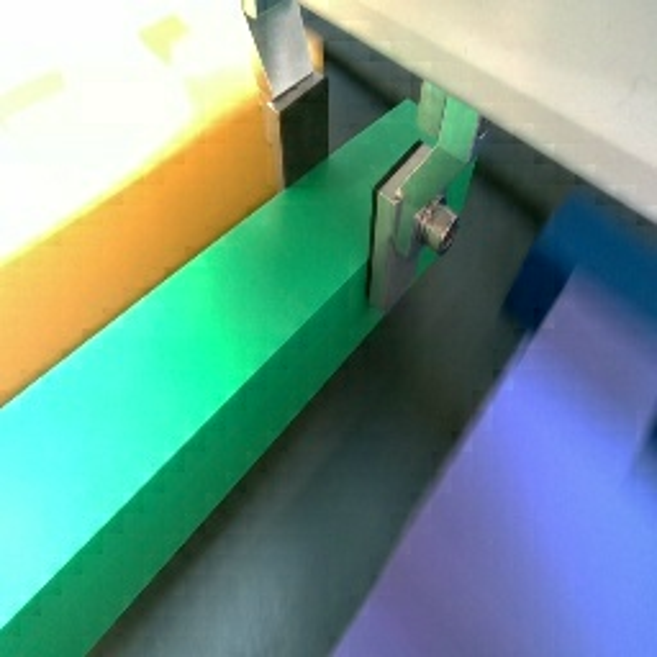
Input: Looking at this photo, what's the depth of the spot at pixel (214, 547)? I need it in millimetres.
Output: 145 mm
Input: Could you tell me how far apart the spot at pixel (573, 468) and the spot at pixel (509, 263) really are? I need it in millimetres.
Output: 141 mm
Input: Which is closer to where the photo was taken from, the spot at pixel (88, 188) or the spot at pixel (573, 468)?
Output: The spot at pixel (573, 468)
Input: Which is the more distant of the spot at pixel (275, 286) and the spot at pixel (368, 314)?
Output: The spot at pixel (368, 314)
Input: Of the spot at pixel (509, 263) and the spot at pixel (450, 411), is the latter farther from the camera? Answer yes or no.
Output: No
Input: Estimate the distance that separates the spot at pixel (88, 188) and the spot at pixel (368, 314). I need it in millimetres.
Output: 111 mm
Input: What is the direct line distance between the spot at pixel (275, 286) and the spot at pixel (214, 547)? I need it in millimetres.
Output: 76 mm
